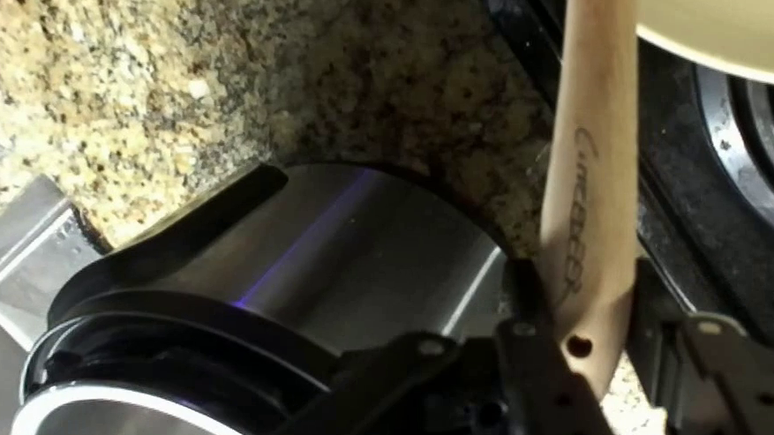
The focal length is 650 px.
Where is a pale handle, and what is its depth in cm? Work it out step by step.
Position in the image: (587, 258)
Edge pixels: (550, 156), (637, 162)
Size in the image = √((637 − 550)² + (162 − 156)²) = 87 px
Real size ≈ 2.1 cm
Distance from the camera = focal length × real size ÷ size in the image = 650 × 2.1 ÷ 87 = 15.7 cm
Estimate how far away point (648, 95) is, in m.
0.285
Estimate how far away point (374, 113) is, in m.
0.393
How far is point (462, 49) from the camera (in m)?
0.357
